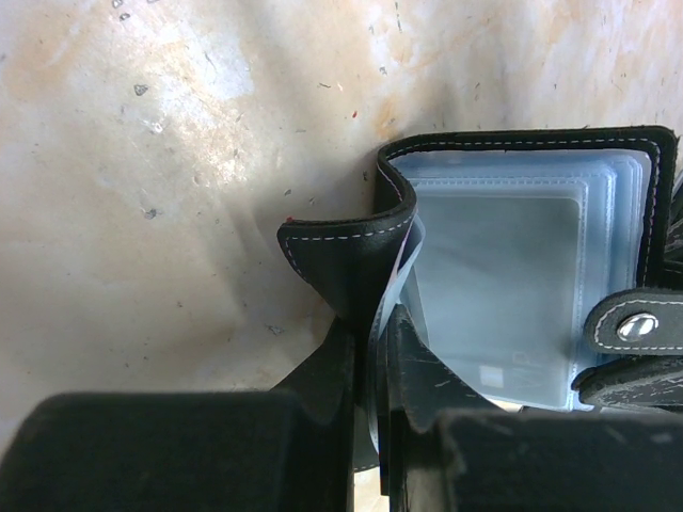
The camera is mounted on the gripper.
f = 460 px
Q: please estimate depth for the surface at [129, 182]
A: Around 101 mm.
Q: Tell me if the surface at [260, 466] is beyond 61 mm from the camera. Return a boolean.
A: false
Q: Q: distance between the surface at [62, 390] and the surface at [260, 466]?
A: Close to 88 mm.
Q: In terms of depth, which comes first from the camera: the surface at [574, 220] or the surface at [677, 188]?
A: The surface at [574, 220] is the nearer one.
Q: Guess how far the surface at [62, 390] is from the lens.
A: About 104 mm from the camera.
